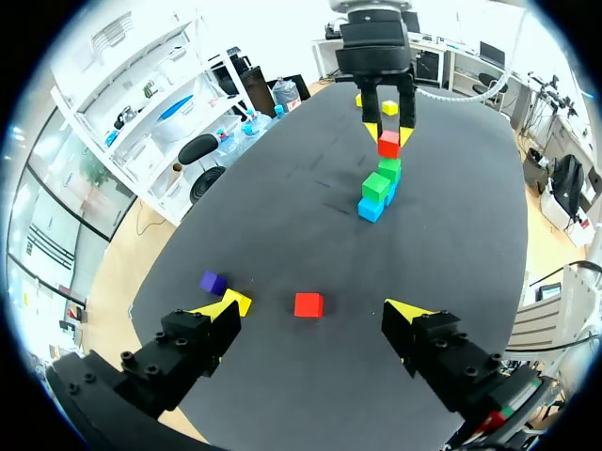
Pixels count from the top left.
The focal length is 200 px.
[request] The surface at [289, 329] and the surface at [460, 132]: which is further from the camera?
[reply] the surface at [460, 132]
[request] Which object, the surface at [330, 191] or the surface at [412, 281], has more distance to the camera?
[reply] the surface at [330, 191]
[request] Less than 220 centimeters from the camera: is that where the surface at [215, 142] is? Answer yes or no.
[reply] yes
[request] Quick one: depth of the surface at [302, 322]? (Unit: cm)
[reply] about 25.0 centimeters
